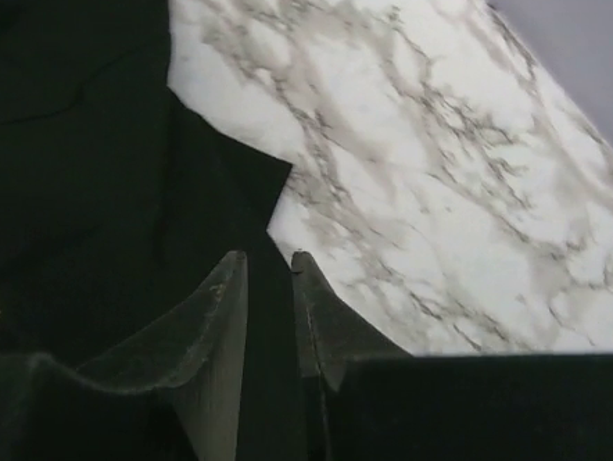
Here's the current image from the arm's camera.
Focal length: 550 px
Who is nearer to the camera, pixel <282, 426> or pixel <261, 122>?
pixel <282, 426>
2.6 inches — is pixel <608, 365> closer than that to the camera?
yes
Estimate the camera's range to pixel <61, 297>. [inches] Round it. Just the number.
12
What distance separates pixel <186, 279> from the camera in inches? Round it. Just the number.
13
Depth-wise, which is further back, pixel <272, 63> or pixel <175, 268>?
pixel <272, 63>
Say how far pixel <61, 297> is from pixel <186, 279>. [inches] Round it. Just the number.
3
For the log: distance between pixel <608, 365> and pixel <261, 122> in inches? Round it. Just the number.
15
